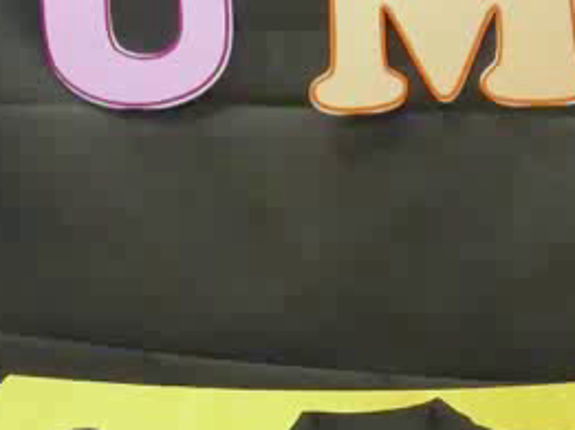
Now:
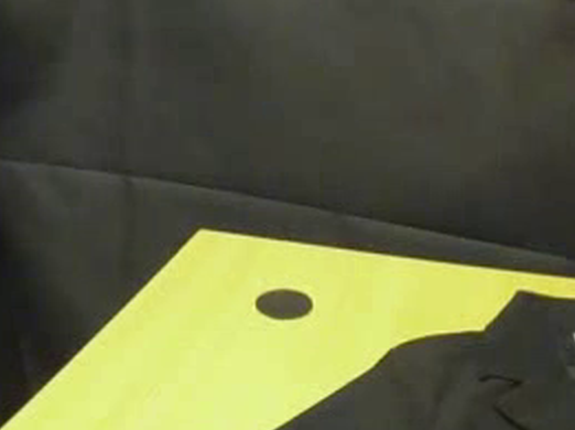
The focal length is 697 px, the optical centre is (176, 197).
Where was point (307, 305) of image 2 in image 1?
out of view
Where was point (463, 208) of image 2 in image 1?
[261, 334]
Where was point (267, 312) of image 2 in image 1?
out of view
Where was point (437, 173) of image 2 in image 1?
[231, 300]
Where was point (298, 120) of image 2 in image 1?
[94, 259]
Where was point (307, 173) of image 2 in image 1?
[107, 309]
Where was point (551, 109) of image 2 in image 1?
[336, 229]
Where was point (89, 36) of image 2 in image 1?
out of view
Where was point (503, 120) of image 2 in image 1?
[290, 244]
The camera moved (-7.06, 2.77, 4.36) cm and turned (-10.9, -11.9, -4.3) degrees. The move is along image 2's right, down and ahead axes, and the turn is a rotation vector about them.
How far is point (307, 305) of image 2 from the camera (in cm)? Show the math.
Same point in image 1: out of view, so can't triangulate
Estimated depth ≈ 58.9 cm
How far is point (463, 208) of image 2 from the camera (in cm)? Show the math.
Same point in image 1: (261, 334)
Lens distortion: too large to triangulate
Estimated depth ≈ 78.7 cm
